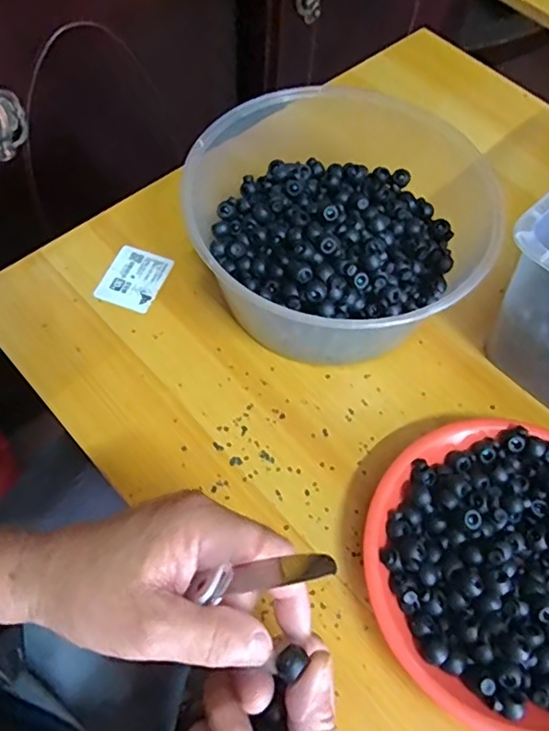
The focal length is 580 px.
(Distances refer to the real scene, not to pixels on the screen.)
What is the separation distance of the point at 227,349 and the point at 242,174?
0.15 metres

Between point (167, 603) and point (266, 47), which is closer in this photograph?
point (167, 603)

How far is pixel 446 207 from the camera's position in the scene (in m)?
0.48

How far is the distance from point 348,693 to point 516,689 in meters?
0.10

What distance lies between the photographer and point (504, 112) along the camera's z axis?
601mm

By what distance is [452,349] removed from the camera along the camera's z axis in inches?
18.59

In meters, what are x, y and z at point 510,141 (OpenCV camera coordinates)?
(0.242, -0.229, 0.589)

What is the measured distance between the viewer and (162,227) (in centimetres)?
51.2

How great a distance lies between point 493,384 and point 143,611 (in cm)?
32.6

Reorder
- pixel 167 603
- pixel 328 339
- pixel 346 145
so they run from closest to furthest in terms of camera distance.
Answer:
pixel 167 603 → pixel 328 339 → pixel 346 145

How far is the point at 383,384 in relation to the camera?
453 mm

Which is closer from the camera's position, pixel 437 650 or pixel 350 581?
pixel 437 650

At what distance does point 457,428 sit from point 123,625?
0.27 m

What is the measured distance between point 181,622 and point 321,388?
235 mm

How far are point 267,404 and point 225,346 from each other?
0.200ft

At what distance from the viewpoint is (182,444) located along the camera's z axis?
427 mm

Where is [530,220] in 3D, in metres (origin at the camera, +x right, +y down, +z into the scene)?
(0.156, -0.088, 0.351)

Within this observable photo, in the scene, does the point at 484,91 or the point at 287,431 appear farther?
the point at 484,91

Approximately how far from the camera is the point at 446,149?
46.1 cm

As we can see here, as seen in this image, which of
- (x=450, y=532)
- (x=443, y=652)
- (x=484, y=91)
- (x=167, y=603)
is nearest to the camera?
(x=167, y=603)

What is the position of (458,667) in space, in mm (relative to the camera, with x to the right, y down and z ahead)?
(109, 180, 342)

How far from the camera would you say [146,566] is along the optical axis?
255 millimetres

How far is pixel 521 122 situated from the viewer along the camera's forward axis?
59.9 centimetres
